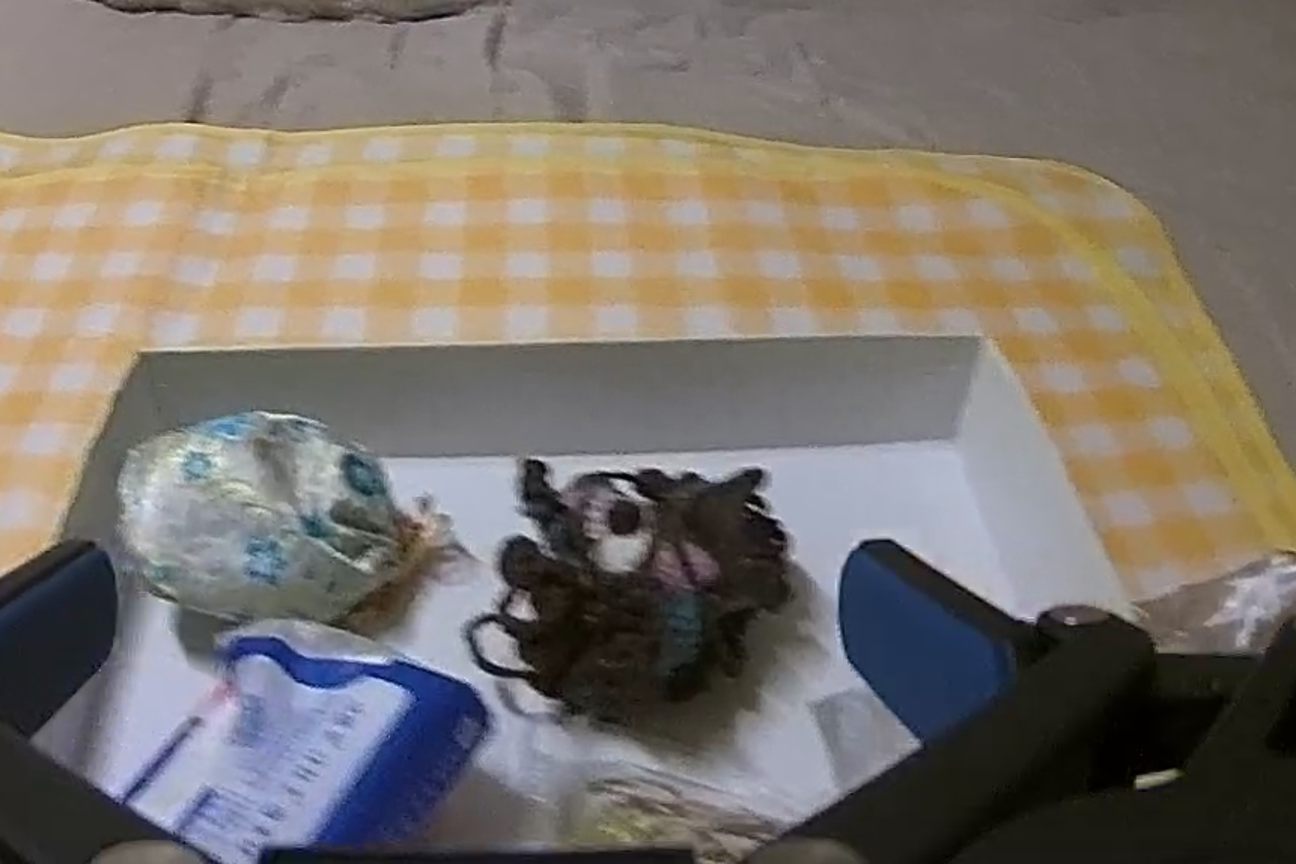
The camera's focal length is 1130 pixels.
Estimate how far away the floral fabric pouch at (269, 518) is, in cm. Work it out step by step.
True size ≈ 9.4 cm
Opposite edges: (118, 518), (408, 518)
Apparent size = 408 - 118 = 290 px
Distance from the camera = focal length · true size / apparent size = 1130 · 9.4 / 290 = 36.6 cm
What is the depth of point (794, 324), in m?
0.474
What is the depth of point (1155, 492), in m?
0.378
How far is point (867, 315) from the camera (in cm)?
47.8
